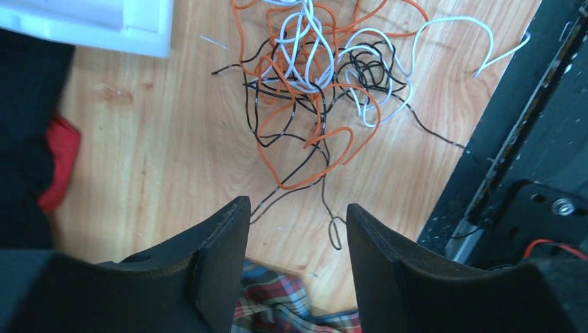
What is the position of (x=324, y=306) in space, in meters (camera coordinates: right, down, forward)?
(0.025, 0.137, 0.298)

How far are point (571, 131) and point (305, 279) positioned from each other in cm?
25.1

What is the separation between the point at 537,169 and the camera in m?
0.237

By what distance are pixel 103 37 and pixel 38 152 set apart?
13.6 centimetres

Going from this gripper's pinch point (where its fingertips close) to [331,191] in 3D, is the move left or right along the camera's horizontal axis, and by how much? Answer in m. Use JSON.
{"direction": "right", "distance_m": 0.029}

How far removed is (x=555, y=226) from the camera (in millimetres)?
245

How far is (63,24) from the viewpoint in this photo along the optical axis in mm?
160

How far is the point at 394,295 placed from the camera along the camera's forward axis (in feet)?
0.246

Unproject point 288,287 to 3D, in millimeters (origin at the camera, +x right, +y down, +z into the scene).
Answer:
(-10, 109, 276)

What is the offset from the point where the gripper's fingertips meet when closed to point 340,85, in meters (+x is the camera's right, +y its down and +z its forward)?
(0.031, -0.079, 0.068)

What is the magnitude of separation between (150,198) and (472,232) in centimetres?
28.8

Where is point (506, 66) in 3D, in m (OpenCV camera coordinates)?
(0.150, -0.074, 0.215)

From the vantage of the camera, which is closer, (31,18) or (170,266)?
(170,266)

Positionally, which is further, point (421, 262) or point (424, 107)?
point (424, 107)

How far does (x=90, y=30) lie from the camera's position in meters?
0.170

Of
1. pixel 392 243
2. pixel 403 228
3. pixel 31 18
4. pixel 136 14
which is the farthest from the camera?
pixel 403 228

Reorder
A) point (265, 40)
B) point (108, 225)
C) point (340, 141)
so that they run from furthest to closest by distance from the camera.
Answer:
point (108, 225), point (340, 141), point (265, 40)

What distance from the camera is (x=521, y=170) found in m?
0.239

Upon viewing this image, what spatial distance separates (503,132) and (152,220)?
0.321 metres

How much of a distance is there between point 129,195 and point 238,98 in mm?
141

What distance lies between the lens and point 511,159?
23.9 centimetres

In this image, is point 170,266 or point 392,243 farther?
point 392,243

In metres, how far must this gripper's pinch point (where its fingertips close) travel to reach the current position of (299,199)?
0.113

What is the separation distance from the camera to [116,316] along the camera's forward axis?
4.9 centimetres

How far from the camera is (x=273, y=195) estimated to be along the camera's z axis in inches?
10.36

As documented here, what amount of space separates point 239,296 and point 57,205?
19.2 cm

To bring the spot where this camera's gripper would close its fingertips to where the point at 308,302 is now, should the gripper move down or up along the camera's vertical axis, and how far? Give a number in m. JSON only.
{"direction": "down", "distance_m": 0.107}
